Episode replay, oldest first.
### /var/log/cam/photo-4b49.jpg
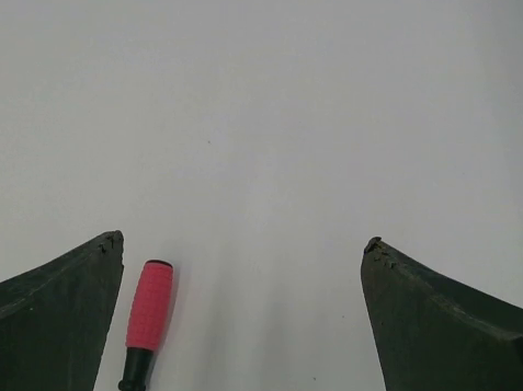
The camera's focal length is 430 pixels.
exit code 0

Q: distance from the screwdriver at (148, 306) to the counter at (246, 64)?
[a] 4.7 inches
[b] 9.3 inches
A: [b]
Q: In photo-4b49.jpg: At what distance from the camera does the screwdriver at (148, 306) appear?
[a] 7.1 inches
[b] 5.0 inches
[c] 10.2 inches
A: [c]
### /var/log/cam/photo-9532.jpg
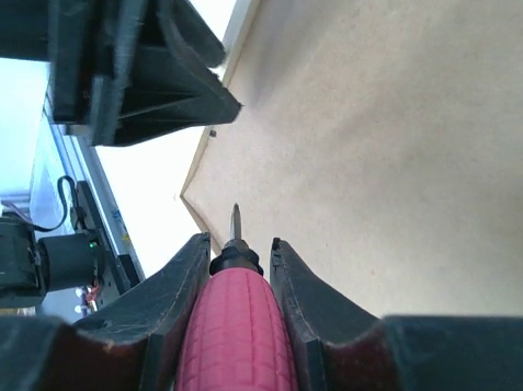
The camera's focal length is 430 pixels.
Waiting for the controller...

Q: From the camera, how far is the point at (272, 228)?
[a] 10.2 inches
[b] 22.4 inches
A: [a]
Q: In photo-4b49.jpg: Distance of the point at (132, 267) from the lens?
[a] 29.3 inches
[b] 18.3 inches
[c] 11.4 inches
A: [c]
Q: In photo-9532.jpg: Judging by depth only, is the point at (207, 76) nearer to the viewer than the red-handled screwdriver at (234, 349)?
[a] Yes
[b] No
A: [b]
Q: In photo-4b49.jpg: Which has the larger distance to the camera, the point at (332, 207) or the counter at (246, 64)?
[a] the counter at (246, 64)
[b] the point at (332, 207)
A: [a]
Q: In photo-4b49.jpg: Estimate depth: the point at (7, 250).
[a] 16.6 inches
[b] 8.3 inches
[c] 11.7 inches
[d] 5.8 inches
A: [c]
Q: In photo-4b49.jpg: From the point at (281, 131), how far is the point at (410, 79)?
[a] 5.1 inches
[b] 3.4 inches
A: [a]
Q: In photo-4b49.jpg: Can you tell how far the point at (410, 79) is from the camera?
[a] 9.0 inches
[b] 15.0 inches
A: [b]
